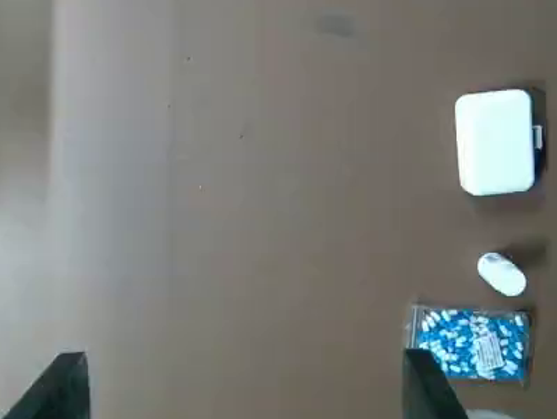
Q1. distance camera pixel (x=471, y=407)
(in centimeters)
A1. 65.2 centimeters.

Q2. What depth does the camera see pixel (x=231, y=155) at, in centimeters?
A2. 59.2 centimeters.

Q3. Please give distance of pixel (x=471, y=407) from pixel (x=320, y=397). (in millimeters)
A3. 178 millimeters.

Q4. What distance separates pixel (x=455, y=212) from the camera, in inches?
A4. 23.9 inches.

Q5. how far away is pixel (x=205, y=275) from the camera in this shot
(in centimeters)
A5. 62.0 centimeters.

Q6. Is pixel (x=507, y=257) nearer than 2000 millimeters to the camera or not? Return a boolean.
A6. True

